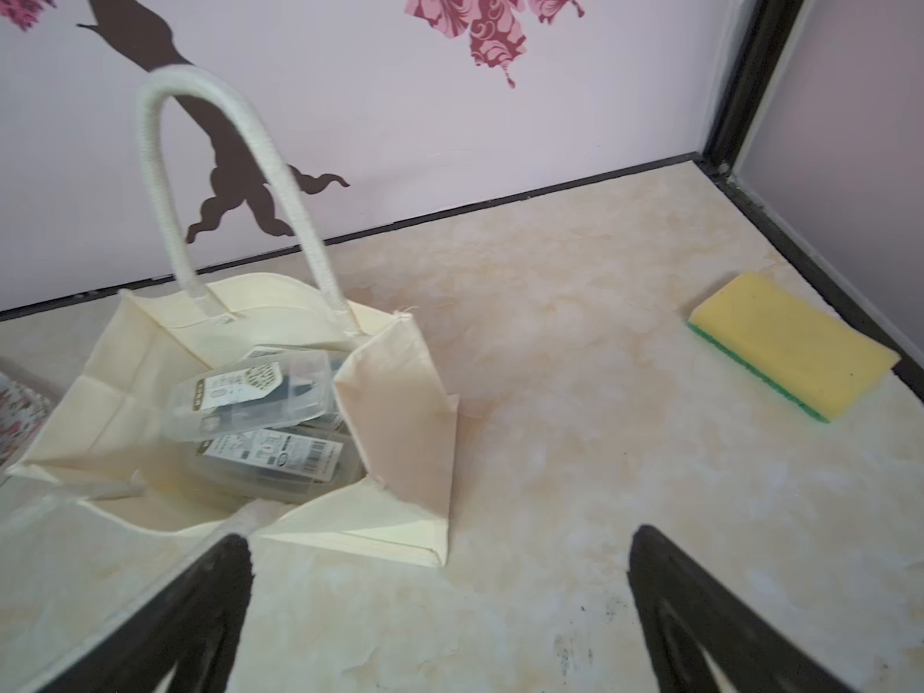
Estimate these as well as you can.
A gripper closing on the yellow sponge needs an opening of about 75 millimeters.
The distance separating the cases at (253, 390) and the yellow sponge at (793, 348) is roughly 412 millimeters.
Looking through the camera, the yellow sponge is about 306 millimeters away.
